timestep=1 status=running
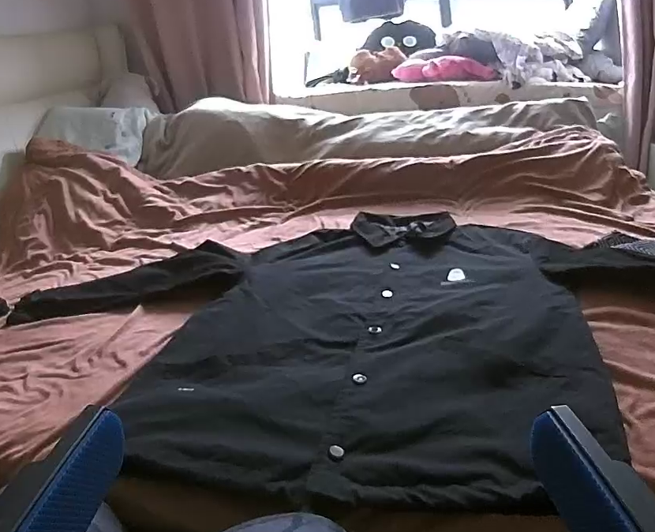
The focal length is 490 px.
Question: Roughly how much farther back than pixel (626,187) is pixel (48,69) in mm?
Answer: approximately 486 mm

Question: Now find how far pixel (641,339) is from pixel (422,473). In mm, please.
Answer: approximately 315 mm

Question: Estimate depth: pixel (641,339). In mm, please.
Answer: approximately 456 mm

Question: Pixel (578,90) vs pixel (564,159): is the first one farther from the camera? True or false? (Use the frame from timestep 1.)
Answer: true

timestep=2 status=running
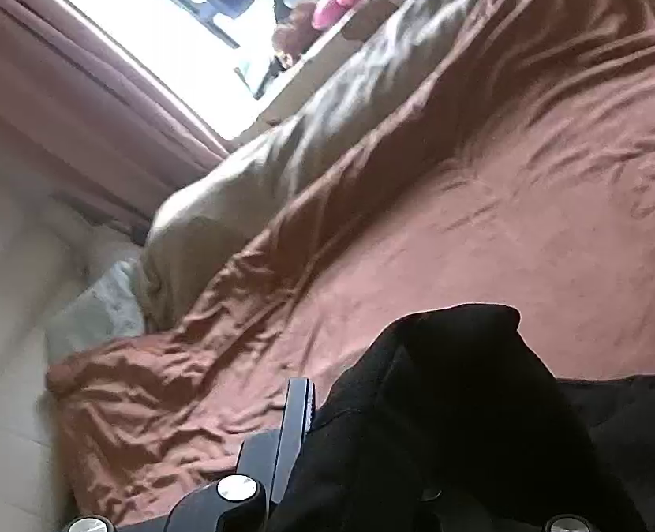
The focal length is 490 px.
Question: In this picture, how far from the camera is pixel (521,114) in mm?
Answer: approximately 643 mm

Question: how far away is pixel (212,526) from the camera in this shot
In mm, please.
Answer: approximately 73 mm

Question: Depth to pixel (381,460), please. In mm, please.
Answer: approximately 83 mm

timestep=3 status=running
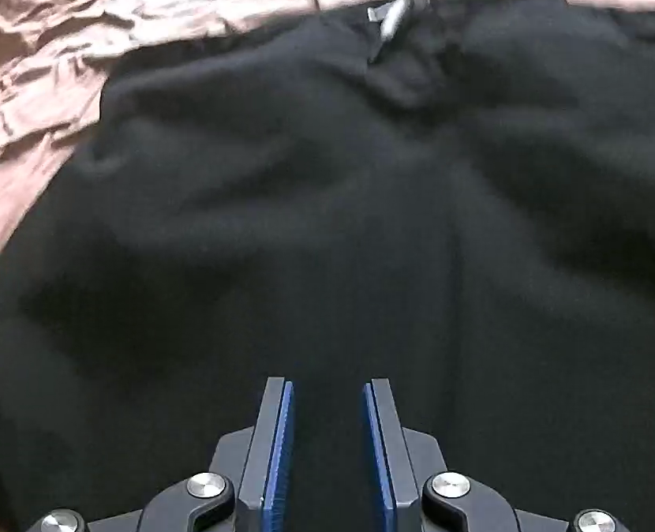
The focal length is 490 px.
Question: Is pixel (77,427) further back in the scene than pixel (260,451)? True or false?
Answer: true

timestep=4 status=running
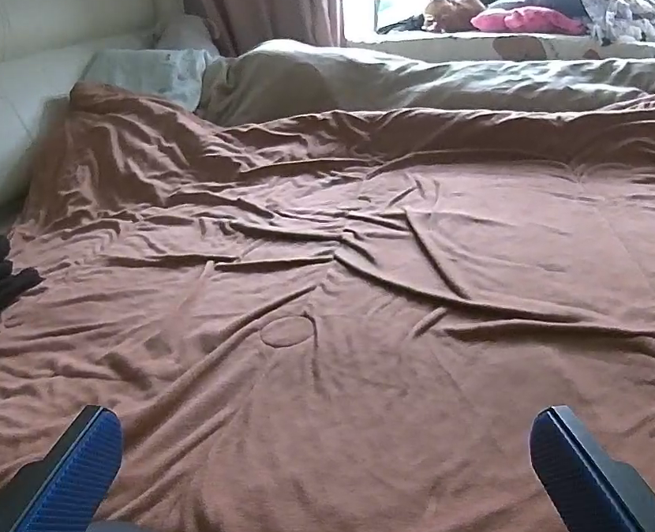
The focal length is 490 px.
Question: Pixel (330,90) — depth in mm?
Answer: approximately 1214 mm

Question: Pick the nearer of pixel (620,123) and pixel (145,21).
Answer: pixel (620,123)

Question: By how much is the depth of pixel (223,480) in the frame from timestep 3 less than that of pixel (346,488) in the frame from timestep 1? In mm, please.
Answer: 241 mm

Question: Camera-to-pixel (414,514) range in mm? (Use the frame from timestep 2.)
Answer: approximately 79 mm

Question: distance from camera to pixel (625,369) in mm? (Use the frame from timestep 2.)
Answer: approximately 302 mm

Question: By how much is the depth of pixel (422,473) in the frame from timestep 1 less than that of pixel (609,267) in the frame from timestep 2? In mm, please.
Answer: 54 mm

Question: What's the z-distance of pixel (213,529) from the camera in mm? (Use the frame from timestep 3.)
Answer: approximately 70 mm

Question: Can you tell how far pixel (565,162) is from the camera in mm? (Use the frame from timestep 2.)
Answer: approximately 512 mm

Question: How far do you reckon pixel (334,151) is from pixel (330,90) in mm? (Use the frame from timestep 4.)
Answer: approximately 344 mm

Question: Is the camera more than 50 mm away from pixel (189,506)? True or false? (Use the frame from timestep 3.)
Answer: true

